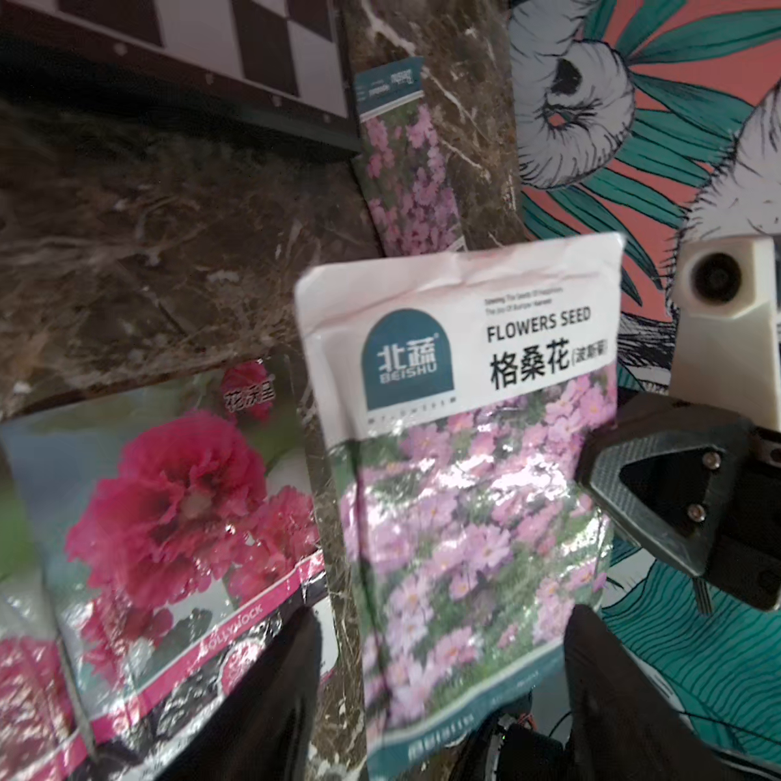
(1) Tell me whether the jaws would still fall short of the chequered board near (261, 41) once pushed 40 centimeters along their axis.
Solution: No
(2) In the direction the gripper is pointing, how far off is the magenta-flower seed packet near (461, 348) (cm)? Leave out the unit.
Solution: 3.8
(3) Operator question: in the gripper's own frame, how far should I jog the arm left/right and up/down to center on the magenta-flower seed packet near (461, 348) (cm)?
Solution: right 0.5, up 4.5
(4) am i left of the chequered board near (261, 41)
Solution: No
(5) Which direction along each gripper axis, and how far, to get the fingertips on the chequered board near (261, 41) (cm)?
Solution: left 7.6, up 12.4, forward 16.7
